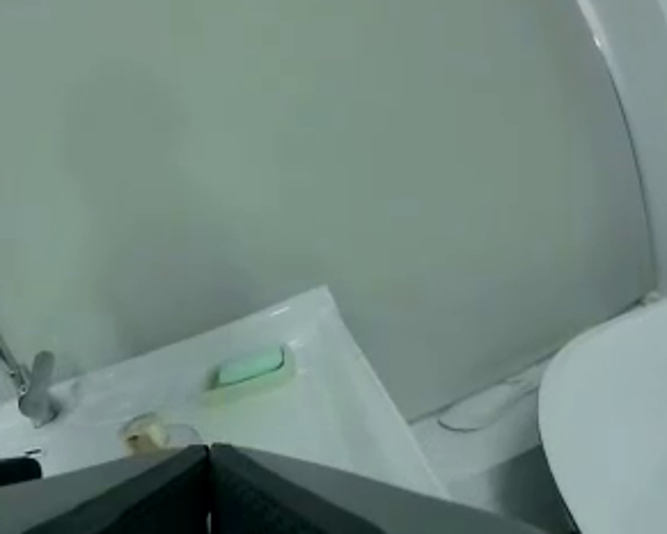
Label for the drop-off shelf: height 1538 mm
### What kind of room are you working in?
It looks like a bathroom with pale walls and a white sink.

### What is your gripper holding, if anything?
Nothing that can be seen

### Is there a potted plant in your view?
No, there is no potted plant in view.

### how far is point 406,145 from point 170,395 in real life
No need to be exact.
about 59 cm

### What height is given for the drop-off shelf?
1538 mm

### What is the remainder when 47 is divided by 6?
5

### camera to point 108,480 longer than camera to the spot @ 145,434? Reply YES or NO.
NO

